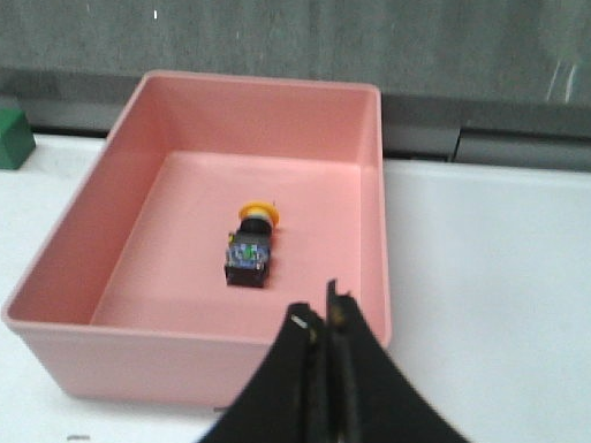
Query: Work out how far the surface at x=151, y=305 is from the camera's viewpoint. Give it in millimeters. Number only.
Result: 491
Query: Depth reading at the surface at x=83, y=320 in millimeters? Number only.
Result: 466
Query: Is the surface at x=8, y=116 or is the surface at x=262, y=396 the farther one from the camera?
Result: surface at x=8, y=116
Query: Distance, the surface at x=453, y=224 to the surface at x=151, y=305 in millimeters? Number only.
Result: 302
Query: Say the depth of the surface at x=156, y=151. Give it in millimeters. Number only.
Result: 602
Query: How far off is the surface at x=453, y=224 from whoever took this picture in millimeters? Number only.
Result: 574
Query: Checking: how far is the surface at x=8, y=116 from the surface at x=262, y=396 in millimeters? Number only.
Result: 615
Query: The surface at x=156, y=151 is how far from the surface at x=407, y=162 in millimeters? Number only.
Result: 278
